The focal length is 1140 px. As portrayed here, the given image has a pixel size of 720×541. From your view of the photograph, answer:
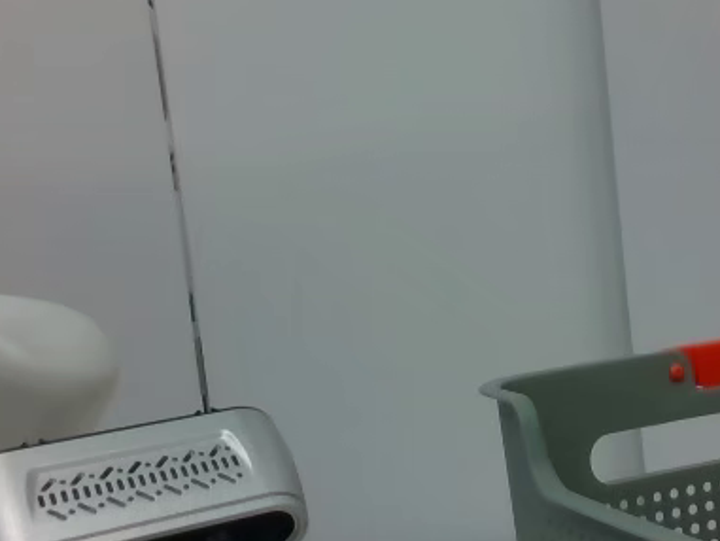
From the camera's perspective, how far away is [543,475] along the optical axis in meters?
0.472

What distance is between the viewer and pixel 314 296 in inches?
35.12

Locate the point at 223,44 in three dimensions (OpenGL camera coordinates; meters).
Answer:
(-0.100, 0.167, -0.861)

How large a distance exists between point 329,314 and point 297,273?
0.042m

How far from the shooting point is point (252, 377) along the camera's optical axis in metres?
0.884

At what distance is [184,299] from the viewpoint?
86.6 centimetres

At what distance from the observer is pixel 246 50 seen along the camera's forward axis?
34.08 inches

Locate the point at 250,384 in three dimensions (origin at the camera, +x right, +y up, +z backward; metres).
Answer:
(-0.085, -0.088, -0.885)

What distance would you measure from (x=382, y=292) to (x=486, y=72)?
0.633 ft

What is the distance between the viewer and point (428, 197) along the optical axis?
2.980 ft

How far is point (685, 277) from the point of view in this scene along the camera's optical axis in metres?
0.857

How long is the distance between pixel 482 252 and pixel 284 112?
194 millimetres

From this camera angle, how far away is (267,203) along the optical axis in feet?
2.879

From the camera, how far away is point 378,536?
0.918m

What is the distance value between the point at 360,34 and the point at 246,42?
8.7cm

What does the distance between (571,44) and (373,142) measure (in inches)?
7.22

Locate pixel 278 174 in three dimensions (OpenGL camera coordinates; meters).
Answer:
(-0.062, 0.073, -0.878)

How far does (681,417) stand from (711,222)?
10.34 inches
